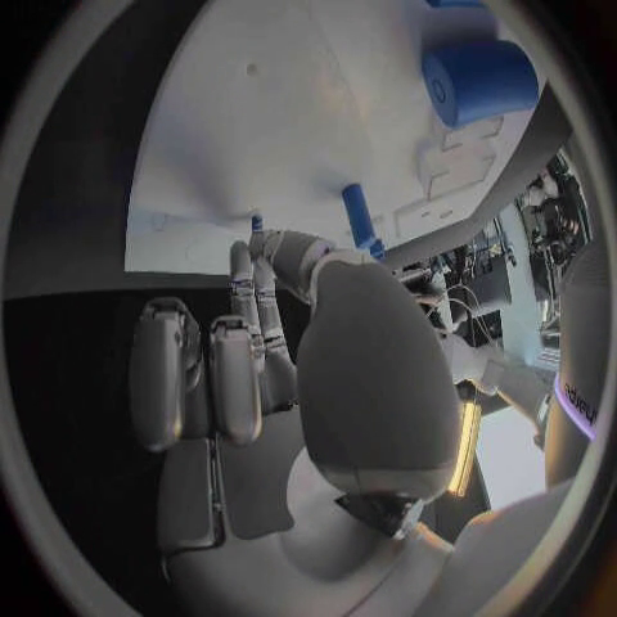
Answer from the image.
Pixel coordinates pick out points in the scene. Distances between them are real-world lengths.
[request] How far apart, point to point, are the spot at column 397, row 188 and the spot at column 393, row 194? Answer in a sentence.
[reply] Measured in 3D, the distance from the spot at column 397, row 188 to the spot at column 393, row 194 is 10 millimeters.
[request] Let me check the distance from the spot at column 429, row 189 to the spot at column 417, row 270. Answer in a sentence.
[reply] The spot at column 417, row 270 lies at a distance from the spot at column 429, row 189 of about 1755 millimeters.
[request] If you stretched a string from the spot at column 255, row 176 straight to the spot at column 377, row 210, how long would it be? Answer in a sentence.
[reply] Going straight from the spot at column 255, row 176 to the spot at column 377, row 210 covers 136 millimeters.
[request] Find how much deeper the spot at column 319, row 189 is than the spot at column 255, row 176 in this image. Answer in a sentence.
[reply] Along the optical axis, the spot at column 319, row 189 is offset behind the spot at column 255, row 176 by 28 millimeters.
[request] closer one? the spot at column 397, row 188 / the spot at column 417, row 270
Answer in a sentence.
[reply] Of the spot at column 417, row 270 and the spot at column 397, row 188, the one nearer the lens is the spot at column 397, row 188.
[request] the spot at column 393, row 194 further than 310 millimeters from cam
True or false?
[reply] False.
